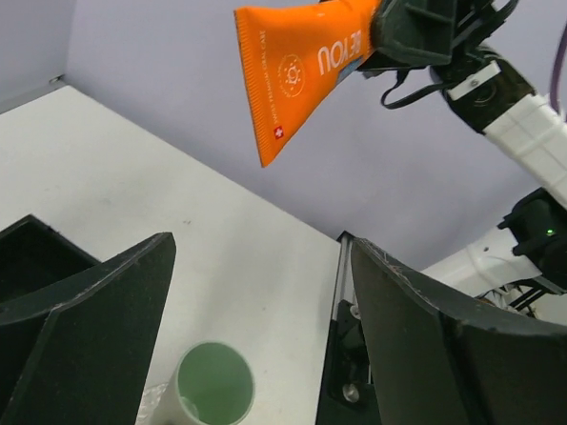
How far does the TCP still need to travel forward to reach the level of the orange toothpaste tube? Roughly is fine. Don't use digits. Four centimetres.
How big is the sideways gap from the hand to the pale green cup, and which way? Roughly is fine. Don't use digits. Seven centimetres to the left.
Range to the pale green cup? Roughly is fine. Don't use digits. Forty-five centimetres.
